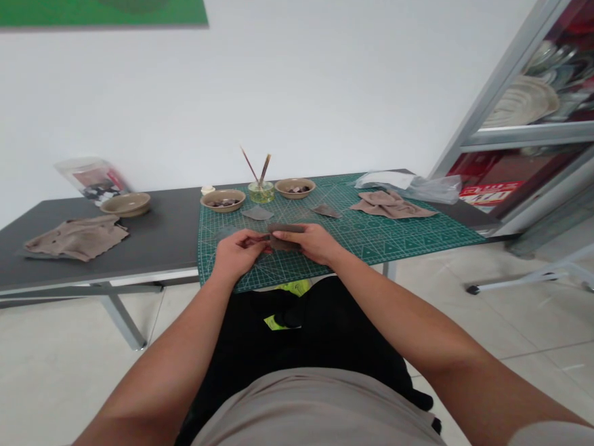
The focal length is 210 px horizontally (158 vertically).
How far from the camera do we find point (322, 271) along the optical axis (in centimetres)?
40.3

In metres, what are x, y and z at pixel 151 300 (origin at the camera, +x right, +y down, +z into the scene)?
(-0.769, 0.539, 1.038)

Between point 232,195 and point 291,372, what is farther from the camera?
point 232,195

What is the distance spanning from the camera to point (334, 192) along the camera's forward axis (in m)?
0.641

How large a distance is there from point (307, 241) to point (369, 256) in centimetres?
14.5

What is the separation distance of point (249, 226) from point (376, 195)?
1.152ft

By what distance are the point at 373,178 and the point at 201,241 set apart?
20.90 inches

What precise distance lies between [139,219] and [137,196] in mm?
81

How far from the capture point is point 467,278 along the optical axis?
131.9 centimetres

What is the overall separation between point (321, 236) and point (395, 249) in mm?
173

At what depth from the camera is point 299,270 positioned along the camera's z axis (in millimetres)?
403

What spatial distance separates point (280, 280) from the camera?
1.274ft

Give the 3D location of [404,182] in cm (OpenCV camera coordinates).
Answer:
(30.3, -15.2, 62.6)

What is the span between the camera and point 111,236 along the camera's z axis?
450 mm

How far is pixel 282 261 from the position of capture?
41.4 centimetres

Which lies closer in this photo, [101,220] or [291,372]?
[291,372]

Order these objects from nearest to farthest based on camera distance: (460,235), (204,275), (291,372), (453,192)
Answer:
(291,372)
(204,275)
(460,235)
(453,192)

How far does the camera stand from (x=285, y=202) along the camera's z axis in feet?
1.936

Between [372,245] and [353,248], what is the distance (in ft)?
0.142

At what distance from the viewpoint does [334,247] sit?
0.371 meters

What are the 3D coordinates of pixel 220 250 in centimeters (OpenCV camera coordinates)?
(-13.1, 6.2, 34.9)

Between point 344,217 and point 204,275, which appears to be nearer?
point 204,275

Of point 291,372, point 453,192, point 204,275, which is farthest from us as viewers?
point 453,192
